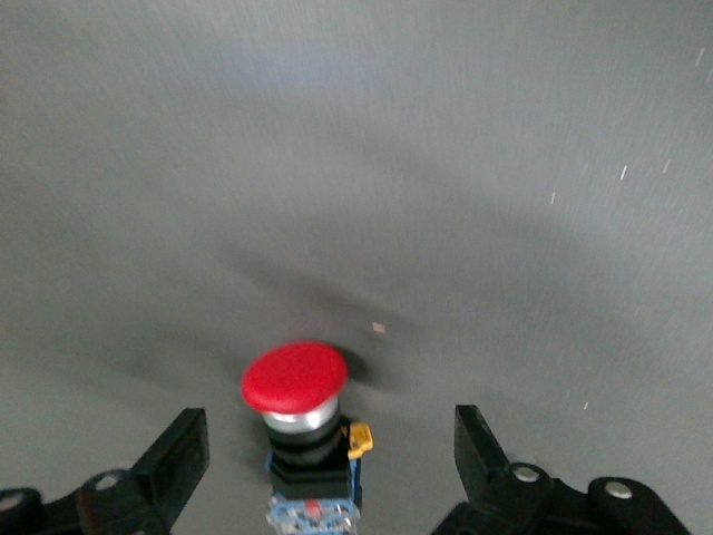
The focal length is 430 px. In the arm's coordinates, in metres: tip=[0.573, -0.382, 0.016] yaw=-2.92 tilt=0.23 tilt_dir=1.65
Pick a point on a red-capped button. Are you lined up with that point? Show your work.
Red-capped button: at (293, 378)
Where the gripper would land: (333, 434)
Offset right in the picture ≈ -0.013 m
Offset up in the picture ≈ 0.024 m
Picture right, in the arm's axes = (cos(yaw), sin(yaw)) = (cos(-2.92), sin(-2.92)) = (-0.976, -0.220)
Picture up, in the arm's axes = (-sin(yaw), cos(yaw)) = (0.220, -0.976)
Move = offset right · picture right + offset up · picture up = -0.013 · (-0.976, -0.220) + 0.024 · (0.220, -0.976) = (0.018, -0.021) m
Goal = tip + move = (0.573, -0.382) + (0.018, -0.021) = (0.591, -0.403) m
Distance to move = √(0.018² + (-0.021)²) = 0.028 m
Lined up (within 0.02 m)? 0.028 ≥ 0.02, so no
